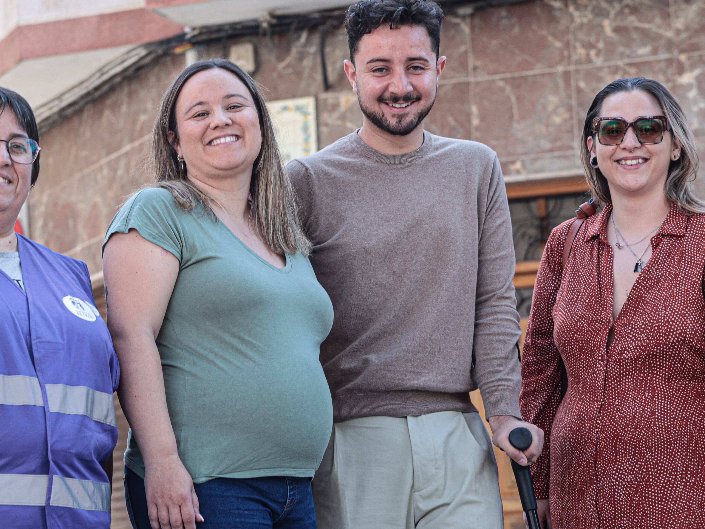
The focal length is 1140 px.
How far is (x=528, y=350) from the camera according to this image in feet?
12.9

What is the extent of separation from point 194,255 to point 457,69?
5340 millimetres

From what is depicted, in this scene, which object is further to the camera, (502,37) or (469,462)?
(502,37)

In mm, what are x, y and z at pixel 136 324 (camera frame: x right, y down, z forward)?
(-576, 160, 3017)

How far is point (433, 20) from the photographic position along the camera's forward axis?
12.1 feet

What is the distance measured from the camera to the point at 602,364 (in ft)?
11.7

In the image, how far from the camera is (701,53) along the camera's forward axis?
25.3ft

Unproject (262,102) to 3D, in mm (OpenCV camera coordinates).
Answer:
(-271, -489, 3438)

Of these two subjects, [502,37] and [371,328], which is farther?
[502,37]

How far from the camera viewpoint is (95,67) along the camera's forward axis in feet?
31.5

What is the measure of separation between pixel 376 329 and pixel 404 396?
0.22m

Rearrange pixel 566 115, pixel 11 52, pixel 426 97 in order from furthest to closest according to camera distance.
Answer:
pixel 11 52 > pixel 566 115 > pixel 426 97

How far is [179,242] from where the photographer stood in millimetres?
3103

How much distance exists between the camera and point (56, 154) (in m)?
10.6

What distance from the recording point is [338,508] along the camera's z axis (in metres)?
3.47

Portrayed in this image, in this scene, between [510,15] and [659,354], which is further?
[510,15]

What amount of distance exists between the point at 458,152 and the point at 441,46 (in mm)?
4420

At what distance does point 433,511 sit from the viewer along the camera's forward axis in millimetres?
3462

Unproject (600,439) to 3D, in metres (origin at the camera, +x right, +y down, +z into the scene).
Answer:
(0.75, 0.53, 3.54)

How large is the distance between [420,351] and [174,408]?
2.76 feet

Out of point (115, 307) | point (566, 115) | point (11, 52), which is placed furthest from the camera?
point (11, 52)

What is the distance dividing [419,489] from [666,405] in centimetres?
78

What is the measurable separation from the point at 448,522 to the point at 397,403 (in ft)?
1.25
